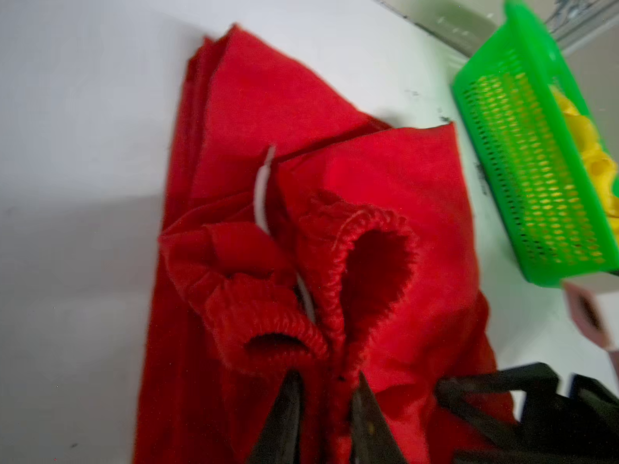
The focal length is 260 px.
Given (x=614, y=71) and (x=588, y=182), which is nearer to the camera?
(x=588, y=182)

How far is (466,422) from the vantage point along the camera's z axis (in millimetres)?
187

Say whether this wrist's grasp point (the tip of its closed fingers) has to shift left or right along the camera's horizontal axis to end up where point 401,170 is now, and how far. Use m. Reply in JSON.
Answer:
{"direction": "right", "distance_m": 0.065}

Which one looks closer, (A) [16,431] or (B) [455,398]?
(A) [16,431]

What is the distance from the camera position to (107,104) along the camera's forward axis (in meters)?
0.13

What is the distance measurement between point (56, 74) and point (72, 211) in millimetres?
61

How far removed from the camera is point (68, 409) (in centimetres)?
10.1

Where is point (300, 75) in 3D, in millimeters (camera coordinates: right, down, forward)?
(-5, -97, 172)

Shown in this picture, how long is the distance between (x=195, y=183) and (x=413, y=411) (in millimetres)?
177

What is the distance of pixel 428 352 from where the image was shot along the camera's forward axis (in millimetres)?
188

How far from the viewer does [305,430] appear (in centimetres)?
7.9

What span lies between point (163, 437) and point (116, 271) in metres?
0.07

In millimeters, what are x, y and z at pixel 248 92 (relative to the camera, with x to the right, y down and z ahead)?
(-35, -77, 153)

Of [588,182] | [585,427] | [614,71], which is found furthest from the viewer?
[614,71]

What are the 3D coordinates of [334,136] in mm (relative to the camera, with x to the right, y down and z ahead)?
(18, -64, 184)

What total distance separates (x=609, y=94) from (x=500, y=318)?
1.738 feet

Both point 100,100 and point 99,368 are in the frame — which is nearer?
point 99,368

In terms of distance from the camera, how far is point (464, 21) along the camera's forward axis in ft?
1.42

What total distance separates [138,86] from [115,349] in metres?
0.12

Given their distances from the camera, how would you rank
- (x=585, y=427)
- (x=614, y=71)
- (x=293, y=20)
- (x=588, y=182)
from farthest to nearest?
(x=614, y=71) → (x=588, y=182) → (x=293, y=20) → (x=585, y=427)

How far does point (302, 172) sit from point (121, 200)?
9.0 centimetres

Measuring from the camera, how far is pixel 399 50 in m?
0.31

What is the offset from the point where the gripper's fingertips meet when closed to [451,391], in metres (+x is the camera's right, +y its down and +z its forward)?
(0.100, 0.060, 0.093)

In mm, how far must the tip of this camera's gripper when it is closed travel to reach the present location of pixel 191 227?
83

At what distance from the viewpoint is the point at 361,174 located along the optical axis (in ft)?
0.55

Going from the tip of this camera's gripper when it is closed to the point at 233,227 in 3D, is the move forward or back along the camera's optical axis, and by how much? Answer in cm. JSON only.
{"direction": "forward", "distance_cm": 2.2}

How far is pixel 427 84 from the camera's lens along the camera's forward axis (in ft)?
1.09
